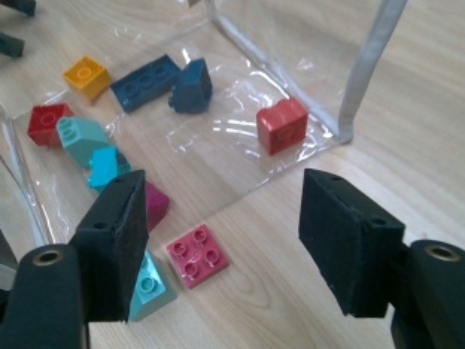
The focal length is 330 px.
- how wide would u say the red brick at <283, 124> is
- About 3.9 cm, judging by the image.
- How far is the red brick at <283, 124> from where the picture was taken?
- The camera is 22.5 cm from the red brick at <283, 124>.
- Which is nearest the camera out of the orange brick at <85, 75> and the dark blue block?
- It's the dark blue block.
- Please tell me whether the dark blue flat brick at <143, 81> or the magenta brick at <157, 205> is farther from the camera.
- The dark blue flat brick is further away.
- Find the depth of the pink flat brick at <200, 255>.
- Looks like 21.4 cm.
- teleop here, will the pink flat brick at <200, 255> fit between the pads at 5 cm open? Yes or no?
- Yes.
